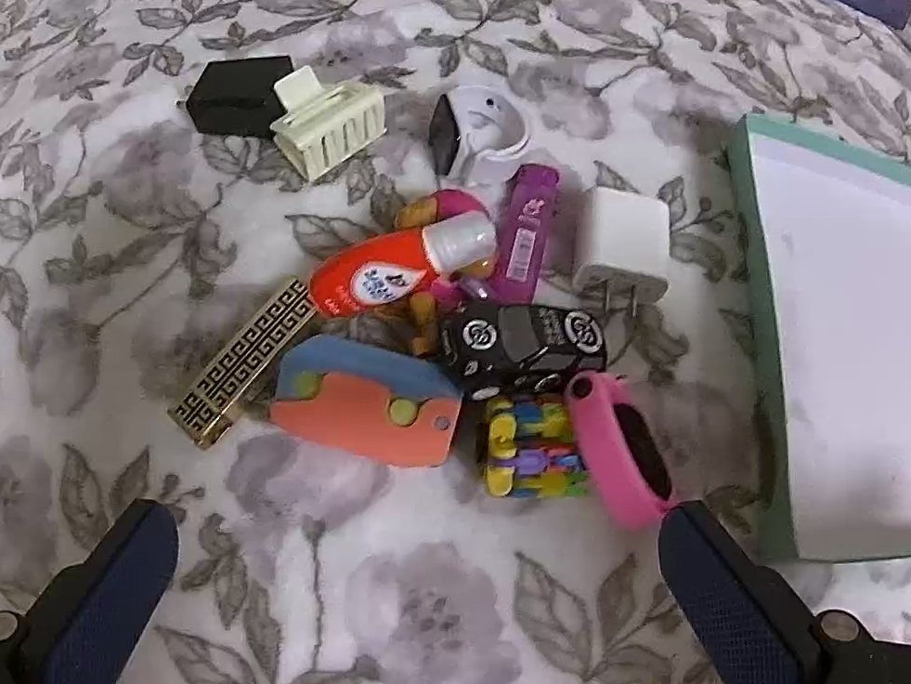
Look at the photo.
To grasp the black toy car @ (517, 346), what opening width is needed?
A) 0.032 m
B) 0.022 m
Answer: A
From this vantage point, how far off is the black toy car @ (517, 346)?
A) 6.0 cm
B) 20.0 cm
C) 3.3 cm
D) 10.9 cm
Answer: B
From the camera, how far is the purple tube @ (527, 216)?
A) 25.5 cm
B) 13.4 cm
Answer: A
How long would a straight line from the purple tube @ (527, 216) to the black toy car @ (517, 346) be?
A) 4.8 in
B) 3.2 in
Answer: B
